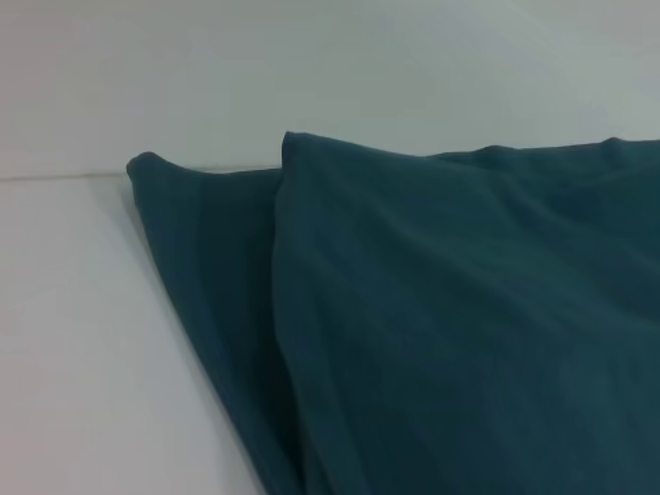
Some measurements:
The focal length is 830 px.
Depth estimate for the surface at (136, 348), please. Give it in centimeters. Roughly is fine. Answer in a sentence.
The depth at the surface at (136, 348) is 26 cm.
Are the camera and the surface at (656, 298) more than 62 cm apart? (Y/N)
N
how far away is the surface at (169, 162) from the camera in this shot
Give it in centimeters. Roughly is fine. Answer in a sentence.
Relative to the camera, the surface at (169, 162) sits at a depth of 33 cm.
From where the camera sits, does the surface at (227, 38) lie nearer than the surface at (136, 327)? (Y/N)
N
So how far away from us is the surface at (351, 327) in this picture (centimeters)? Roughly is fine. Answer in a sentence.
The camera is separated from the surface at (351, 327) by 28 cm.
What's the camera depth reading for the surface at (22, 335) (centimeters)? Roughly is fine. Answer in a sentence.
Relative to the camera, the surface at (22, 335) sits at a depth of 25 cm.
